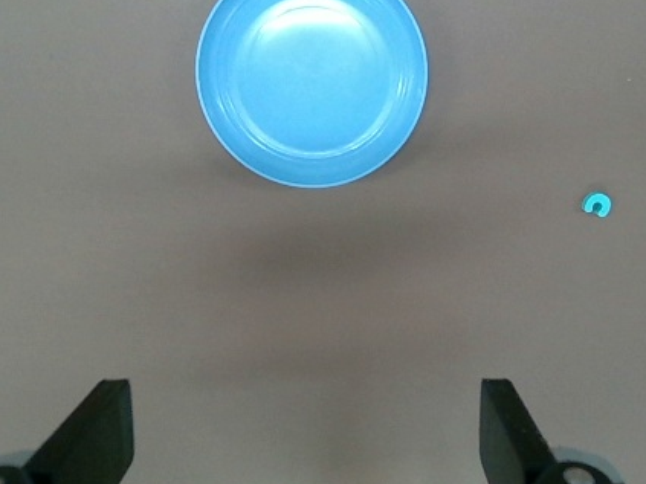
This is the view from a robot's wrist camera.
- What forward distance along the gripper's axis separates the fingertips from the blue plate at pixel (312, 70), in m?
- 0.370 metres.
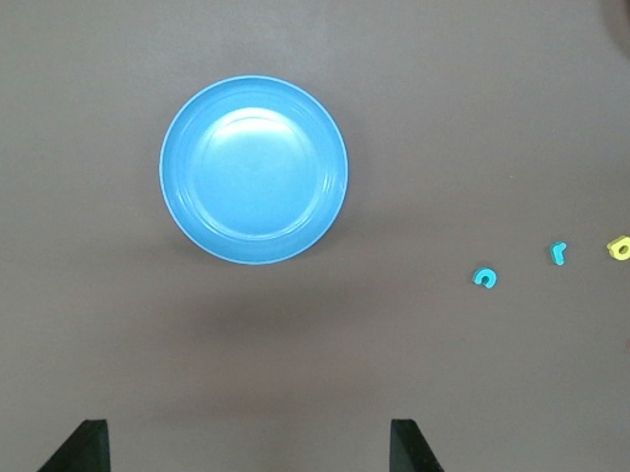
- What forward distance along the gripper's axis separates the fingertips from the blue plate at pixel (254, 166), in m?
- 0.367 metres.
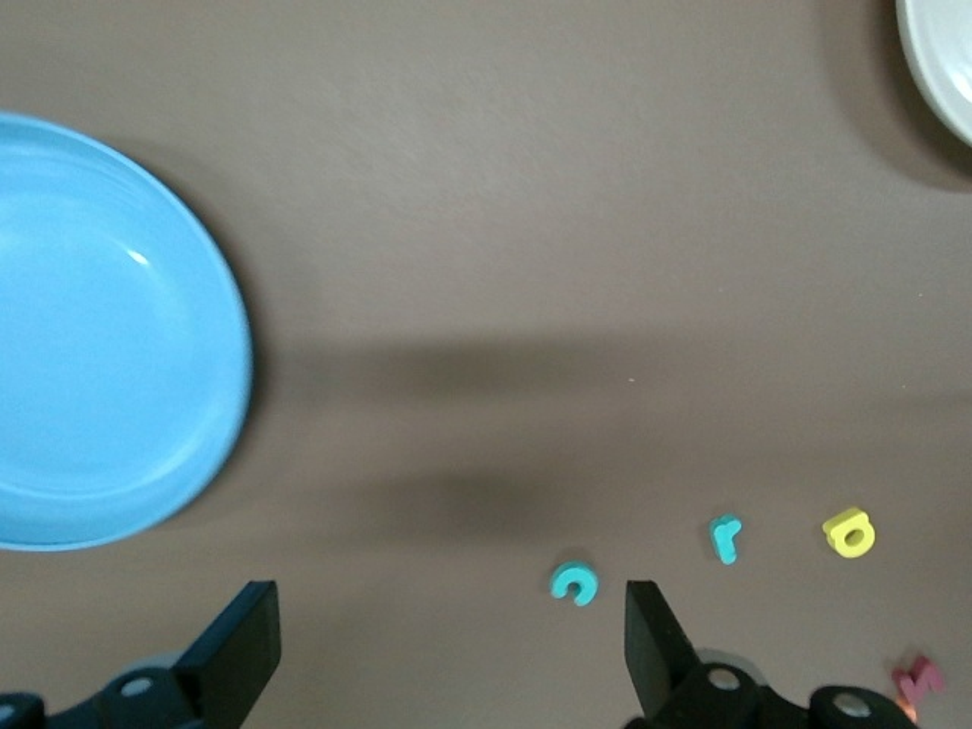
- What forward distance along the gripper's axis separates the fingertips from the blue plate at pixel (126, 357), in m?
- 0.128 metres.
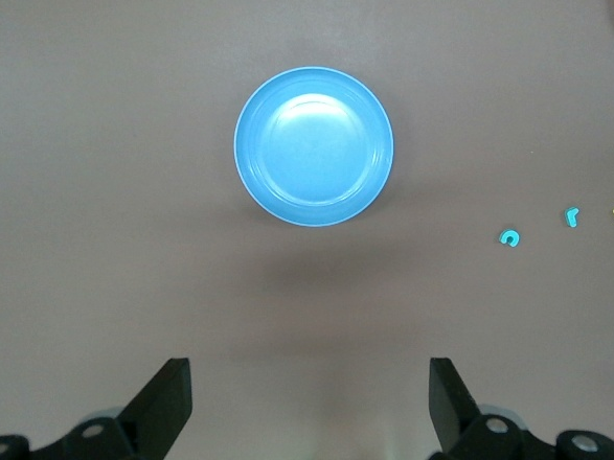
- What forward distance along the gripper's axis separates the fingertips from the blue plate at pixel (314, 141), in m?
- 0.367 metres.
